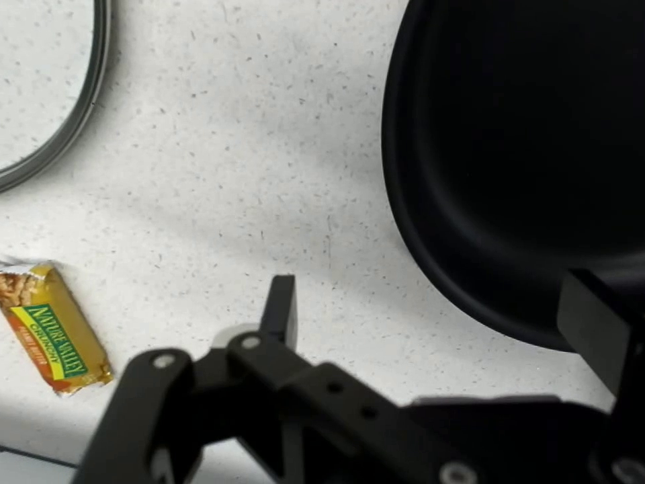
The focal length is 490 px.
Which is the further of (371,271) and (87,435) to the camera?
(87,435)

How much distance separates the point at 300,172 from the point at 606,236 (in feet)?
0.624

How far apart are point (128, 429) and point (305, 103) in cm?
20.6

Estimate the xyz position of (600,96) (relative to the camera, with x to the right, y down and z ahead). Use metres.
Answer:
(0.144, -0.075, 0.249)

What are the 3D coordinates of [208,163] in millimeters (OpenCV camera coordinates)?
(-66, -45, 284)

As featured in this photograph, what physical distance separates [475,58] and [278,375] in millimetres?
200

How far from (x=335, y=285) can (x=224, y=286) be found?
0.076 meters

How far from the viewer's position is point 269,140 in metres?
0.274

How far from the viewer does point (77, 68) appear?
0.255m

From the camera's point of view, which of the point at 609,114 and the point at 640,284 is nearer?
the point at 609,114

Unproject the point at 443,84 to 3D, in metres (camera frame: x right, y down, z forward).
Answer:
(0.061, -0.079, 0.245)

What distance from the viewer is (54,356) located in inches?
13.48

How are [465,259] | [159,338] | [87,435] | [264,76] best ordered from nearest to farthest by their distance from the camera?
[264,76] → [465,259] → [159,338] → [87,435]

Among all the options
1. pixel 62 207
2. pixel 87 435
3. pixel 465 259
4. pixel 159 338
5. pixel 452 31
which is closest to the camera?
pixel 452 31

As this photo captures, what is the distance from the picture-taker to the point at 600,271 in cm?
30.2

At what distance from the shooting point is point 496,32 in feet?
0.762

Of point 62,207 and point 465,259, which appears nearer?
point 465,259

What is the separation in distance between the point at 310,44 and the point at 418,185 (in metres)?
0.090

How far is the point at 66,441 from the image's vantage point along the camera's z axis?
0.445 m

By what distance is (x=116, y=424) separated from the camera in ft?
0.288

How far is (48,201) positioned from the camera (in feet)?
0.993

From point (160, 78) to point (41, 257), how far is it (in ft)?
0.508

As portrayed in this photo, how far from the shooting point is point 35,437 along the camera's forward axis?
44.4 centimetres
